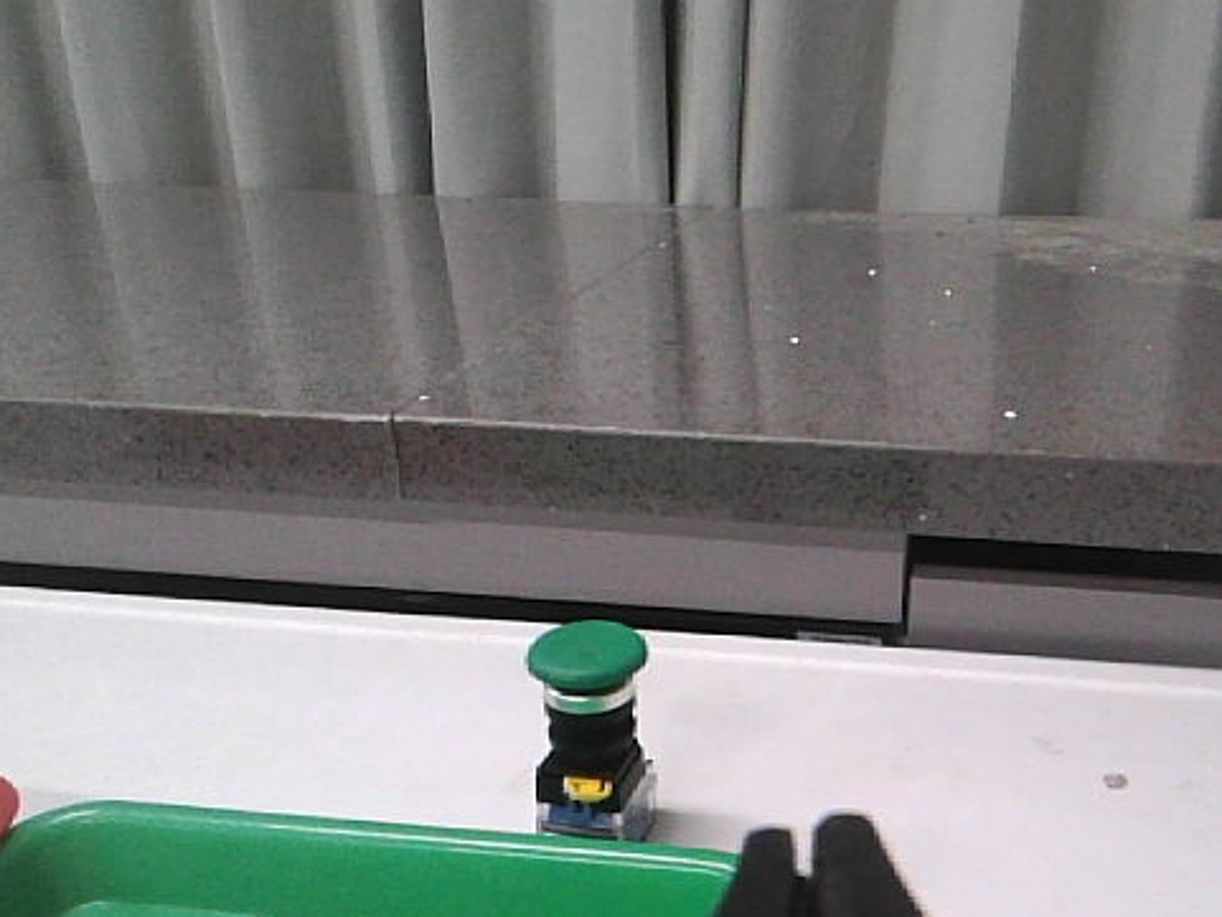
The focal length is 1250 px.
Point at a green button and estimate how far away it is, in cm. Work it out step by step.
Location: (583, 656)
Endpoints: (529, 656), (646, 656)
Span in the image = 646 - 529 = 117 px
Physical span ≈ 3.6 cm
Depth = focal length · physical span / span in the image = 1250 · 3.6 / 117 = 38.5 cm
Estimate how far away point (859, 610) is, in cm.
56.6
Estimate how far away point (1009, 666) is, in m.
0.543
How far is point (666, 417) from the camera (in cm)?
54.4
